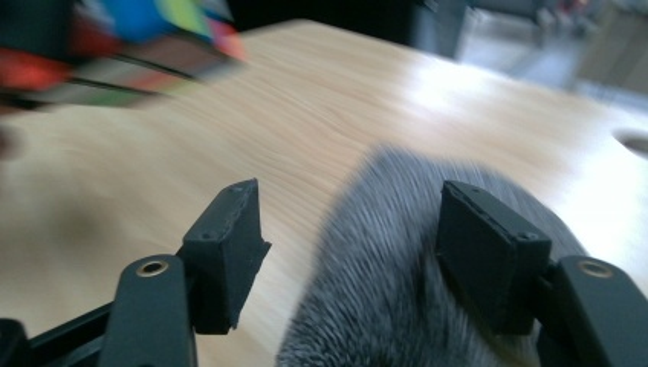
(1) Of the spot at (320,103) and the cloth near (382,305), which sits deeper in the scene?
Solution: the spot at (320,103)
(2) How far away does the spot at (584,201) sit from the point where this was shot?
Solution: 254 mm
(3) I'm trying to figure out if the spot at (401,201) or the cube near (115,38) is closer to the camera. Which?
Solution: the cube near (115,38)
